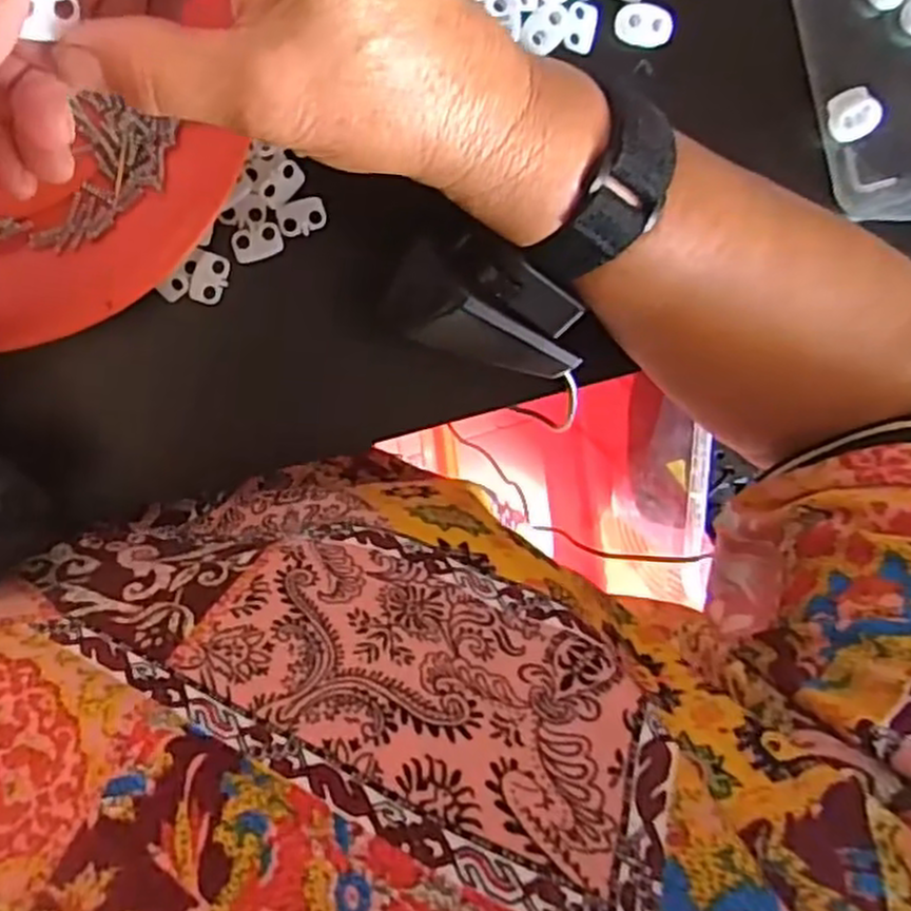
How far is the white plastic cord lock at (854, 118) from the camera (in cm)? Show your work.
Edges: (825, 114), (884, 114)
Physical size ≈ 2.4 cm
Size in pixels = 884 - 825 = 59 px
Focal length ≈ 810 px
Depth = focal length × physical size / size in pixels = 810 × 2.4 / 59 = 32.9 cm
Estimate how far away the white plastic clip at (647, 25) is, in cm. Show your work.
Edges: (613, 25), (673, 25)
Physical size ≈ 2.4 cm
Size in pixels = 673 - 613 = 60 px
Depth = focal length × physical size / size in pixels = 810 × 2.4 / 60 = 32.4 cm
